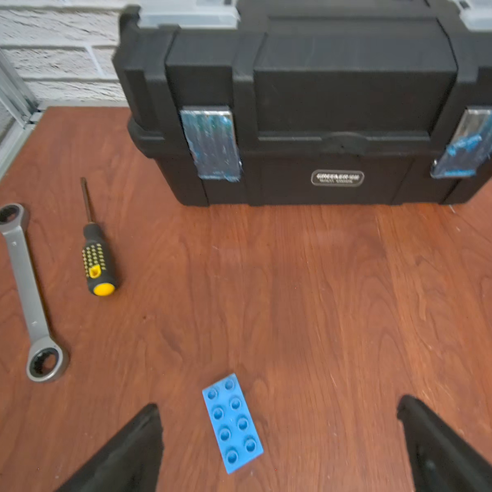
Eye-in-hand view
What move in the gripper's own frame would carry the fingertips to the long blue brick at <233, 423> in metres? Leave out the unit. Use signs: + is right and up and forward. -0.045, -0.136, +0.081
